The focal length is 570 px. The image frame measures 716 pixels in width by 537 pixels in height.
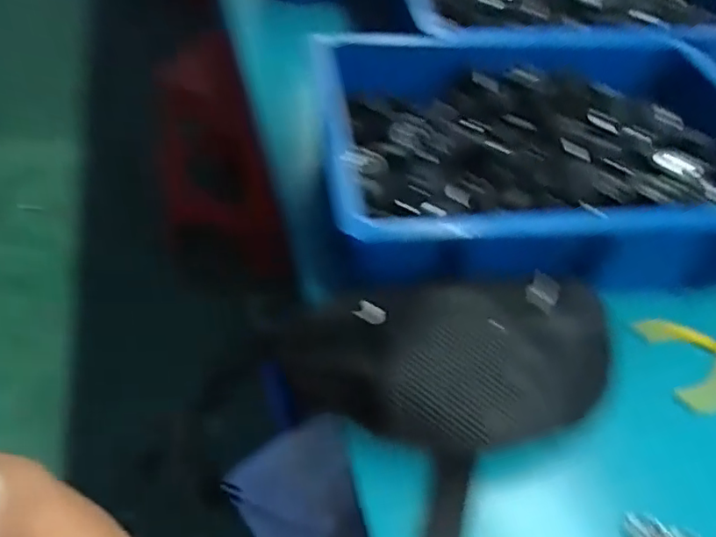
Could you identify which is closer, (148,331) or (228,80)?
(228,80)

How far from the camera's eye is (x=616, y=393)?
445 millimetres

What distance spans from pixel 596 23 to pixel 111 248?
4.419 ft

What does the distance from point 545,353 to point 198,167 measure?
1166mm

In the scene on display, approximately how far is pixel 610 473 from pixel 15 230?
1.608 meters

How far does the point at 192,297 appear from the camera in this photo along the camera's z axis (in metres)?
1.689

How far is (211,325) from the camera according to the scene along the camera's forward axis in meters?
1.746

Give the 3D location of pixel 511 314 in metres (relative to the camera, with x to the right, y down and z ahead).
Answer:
(0.113, 0.034, 0.425)

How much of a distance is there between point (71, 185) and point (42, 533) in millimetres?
1440

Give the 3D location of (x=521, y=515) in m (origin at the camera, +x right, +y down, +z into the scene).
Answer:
(0.115, 0.174, 0.408)

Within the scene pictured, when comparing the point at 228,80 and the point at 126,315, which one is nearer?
the point at 228,80

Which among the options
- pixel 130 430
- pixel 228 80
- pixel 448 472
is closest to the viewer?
pixel 448 472

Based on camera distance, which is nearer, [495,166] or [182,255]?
[495,166]

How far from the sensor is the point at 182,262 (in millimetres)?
1623

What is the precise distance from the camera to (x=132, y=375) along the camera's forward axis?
171.6 centimetres

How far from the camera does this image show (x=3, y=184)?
62.59 inches

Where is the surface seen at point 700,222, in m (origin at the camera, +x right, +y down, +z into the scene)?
(0.272, -0.037, 0.464)

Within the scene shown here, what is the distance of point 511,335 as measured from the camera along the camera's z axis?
0.422 meters

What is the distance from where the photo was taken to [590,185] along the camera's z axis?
57.5 centimetres

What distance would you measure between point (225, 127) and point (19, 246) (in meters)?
0.724

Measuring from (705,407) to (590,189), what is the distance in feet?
0.729

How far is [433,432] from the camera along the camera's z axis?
1.322 feet

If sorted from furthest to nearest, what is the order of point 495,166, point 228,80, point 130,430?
point 130,430 → point 228,80 → point 495,166
